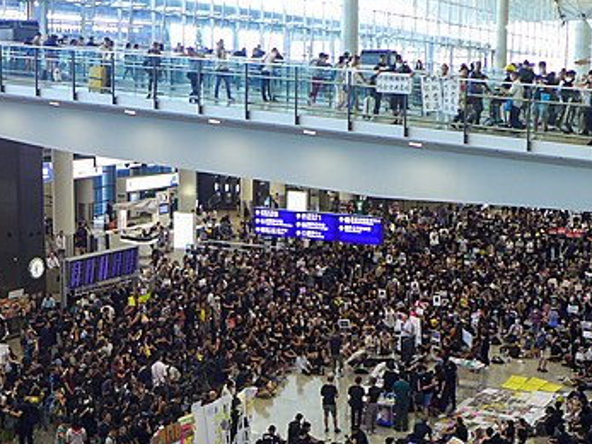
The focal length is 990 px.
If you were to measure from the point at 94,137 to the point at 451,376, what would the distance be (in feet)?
28.9

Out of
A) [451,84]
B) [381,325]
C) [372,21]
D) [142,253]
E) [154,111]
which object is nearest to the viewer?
[451,84]

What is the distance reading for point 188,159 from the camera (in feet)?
65.0

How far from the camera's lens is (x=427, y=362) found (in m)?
20.5

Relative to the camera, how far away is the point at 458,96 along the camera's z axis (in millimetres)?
16136

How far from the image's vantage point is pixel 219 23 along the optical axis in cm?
3663

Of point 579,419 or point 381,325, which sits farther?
point 381,325

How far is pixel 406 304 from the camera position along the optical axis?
24.9 meters

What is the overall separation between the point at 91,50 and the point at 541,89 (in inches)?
363

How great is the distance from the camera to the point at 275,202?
4379 centimetres

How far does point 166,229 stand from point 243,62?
68.0 feet

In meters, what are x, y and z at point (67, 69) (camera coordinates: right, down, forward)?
(-4.62, -3.08, 20.11)

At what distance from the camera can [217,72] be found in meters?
18.5

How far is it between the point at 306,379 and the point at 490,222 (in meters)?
18.6

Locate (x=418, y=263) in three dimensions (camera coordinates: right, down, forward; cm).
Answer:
(358, 122, 2897)

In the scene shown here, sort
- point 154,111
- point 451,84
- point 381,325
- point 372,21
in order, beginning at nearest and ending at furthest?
point 451,84 → point 154,111 → point 381,325 → point 372,21

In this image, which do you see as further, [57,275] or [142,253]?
[142,253]

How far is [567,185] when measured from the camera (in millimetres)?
15744

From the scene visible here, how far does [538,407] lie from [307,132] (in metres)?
6.58

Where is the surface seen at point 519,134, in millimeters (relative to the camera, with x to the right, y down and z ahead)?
(3530, -1386, 15726)

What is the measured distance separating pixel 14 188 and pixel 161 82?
32.5 ft

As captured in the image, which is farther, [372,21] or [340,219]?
[372,21]

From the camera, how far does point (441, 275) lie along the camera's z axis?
1082 inches
